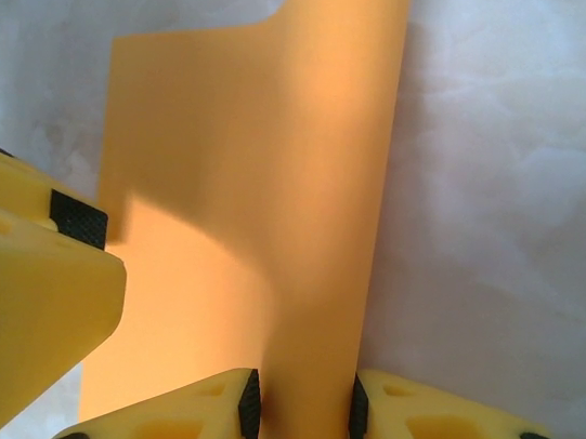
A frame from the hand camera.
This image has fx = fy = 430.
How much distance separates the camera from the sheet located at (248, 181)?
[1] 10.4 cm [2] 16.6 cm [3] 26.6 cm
1
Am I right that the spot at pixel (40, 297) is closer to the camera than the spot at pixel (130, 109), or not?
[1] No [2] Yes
2
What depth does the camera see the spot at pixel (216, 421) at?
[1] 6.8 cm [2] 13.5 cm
1
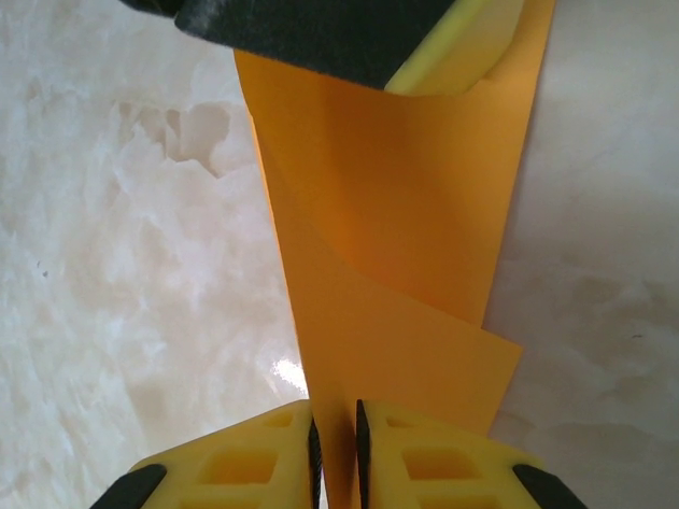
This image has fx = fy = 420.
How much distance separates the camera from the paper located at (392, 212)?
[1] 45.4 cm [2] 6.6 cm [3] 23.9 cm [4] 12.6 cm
4
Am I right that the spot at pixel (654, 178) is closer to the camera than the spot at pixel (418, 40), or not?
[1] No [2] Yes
1
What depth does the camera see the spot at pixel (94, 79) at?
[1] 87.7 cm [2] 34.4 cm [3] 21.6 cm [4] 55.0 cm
3
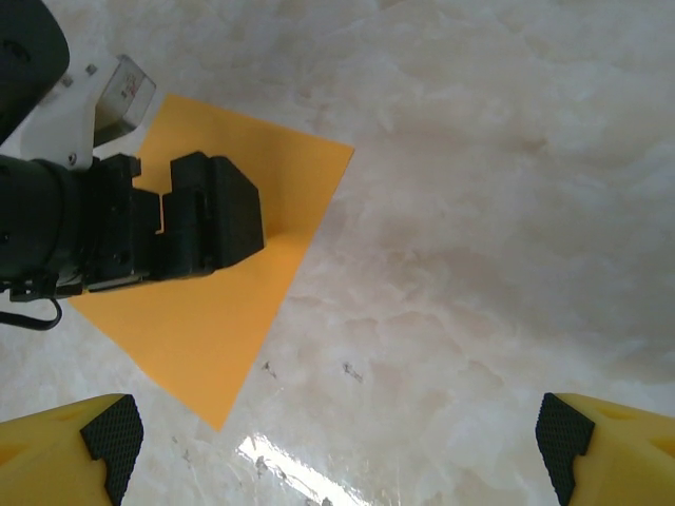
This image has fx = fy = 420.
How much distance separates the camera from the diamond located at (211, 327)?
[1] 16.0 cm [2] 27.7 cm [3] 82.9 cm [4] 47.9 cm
2
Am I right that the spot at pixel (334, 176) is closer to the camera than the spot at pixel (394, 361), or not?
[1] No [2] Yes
1
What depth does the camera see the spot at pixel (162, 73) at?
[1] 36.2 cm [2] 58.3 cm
1
